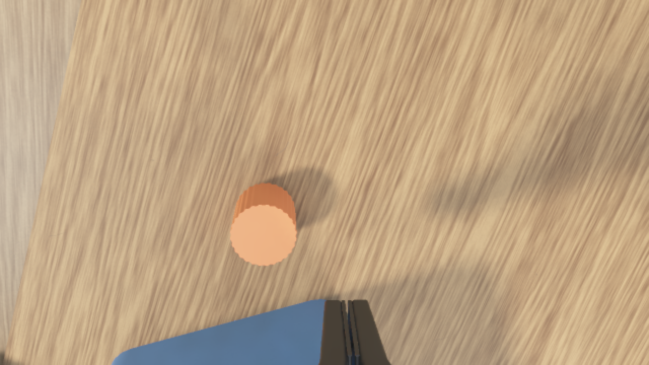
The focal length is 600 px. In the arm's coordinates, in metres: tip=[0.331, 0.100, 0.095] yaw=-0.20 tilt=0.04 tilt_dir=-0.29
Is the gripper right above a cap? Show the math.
Cap: at (264, 224)
Where the gripper would land: (330, 237)
Gap right in the image: about -0.024 m
Gap up in the image: about 0.016 m
Image right, in the arm's axes = (cos(yaw), sin(yaw)) = (cos(-0.20), sin(-0.20)) = (0.980, -0.199)
Image up, in the arm's axes = (-sin(yaw), cos(yaw)) = (0.199, 0.980)
Move = gap right * image right + gap up * image up = -0.024 * (0.980, -0.199) + 0.016 * (0.199, 0.980) = (-0.020, 0.020) m
Goal = tip + move = (0.331, 0.100) + (-0.020, 0.020) = (0.311, 0.120) m
Distance to move = sqrt((-0.020)^2 + 0.020^2) = 0.028 m
Lined up (within 0.02 m)? 0.028 >= 0.02, so no
